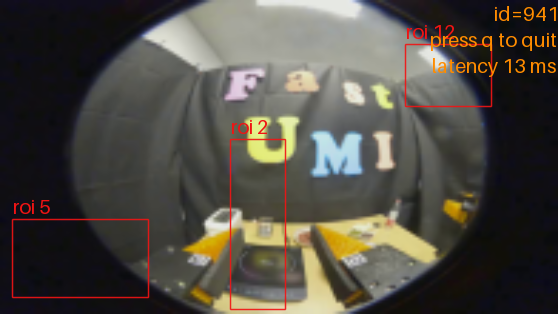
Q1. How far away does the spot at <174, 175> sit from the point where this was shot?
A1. 76.4cm

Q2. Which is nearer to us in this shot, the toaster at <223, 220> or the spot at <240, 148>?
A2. the toaster at <223, 220>

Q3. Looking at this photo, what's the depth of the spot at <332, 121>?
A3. 91.1cm

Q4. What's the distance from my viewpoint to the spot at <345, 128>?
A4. 90.7cm

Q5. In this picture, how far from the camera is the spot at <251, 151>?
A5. 90.7cm

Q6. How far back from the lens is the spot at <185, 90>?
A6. 81.4cm

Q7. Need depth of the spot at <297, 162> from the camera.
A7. 90.9cm

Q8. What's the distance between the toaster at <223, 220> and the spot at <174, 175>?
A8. 54.5cm

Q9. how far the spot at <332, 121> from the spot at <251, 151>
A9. 61.6cm

